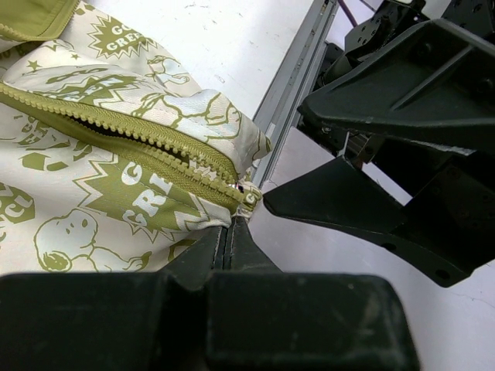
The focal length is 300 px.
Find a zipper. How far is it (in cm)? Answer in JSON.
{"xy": [147, 143], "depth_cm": 12.8}
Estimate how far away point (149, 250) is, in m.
0.15
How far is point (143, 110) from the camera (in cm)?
12.8
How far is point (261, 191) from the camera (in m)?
0.33
